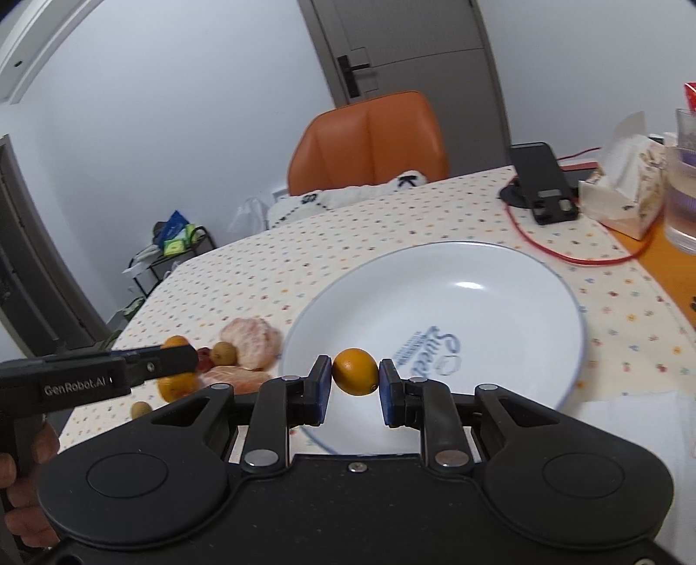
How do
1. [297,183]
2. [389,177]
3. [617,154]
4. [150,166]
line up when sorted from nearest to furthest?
[617,154]
[389,177]
[297,183]
[150,166]

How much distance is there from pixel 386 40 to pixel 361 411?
1.717 metres

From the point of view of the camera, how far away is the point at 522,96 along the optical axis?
1.191 metres

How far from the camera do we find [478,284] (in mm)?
257

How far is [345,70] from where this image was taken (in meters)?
1.382

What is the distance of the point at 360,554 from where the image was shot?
3.5 cm

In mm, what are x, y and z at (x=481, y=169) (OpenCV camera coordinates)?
(702, -668, 1667)

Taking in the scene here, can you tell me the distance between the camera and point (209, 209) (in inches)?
72.18

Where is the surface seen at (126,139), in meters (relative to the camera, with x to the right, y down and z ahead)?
(-1.475, -0.944, 1.518)

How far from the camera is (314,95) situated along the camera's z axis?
1473 millimetres

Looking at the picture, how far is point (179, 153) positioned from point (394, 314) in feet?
6.302

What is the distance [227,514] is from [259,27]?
1900 mm

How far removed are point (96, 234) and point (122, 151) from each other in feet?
2.490

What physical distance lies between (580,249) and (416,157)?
1.722 ft

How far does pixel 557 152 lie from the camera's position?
3.583ft

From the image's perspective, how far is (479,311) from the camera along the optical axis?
242 millimetres

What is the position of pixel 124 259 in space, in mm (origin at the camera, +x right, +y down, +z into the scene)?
(-1800, -215, 2019)

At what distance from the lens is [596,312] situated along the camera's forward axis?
0.204m

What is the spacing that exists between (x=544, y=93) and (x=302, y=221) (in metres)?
1.174

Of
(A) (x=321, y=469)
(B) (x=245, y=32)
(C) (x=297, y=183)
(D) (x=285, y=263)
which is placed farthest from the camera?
(B) (x=245, y=32)

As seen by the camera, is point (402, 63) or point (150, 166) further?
point (150, 166)

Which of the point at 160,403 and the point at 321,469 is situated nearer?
the point at 321,469
